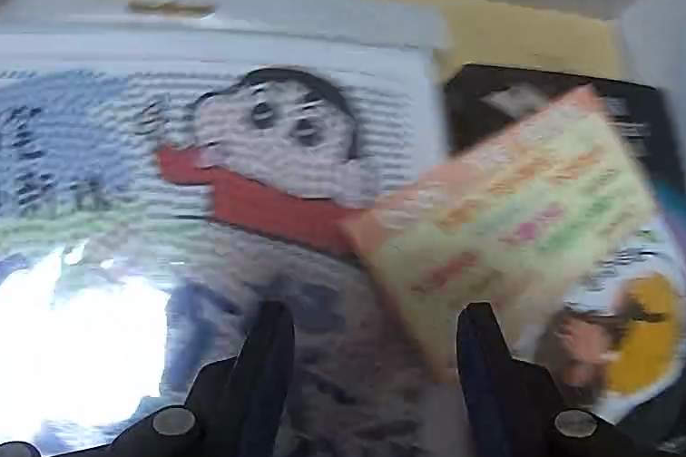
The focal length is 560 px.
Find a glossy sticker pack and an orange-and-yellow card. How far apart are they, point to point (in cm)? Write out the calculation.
Glossy sticker pack: pixel (639, 320), depth ~ 16.6 cm
Orange-and-yellow card: pixel (521, 211), depth ~ 16.5 cm
Offset across the image ~ 5.7 cm
Depth offset = 16.6 - 16.5 = 0.1 cm
Total distance = sqrt(offset across the image**2 + depth offset**2) = sqrt(5.7**2 + 0.1**2) = 5.7 cm
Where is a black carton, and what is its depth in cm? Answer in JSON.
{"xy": [639, 121], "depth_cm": 19.6}
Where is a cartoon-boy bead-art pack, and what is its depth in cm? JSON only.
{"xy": [158, 220], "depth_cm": 13.5}
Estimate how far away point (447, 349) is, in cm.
14.7
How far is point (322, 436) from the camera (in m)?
0.132
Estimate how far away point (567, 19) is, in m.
0.226
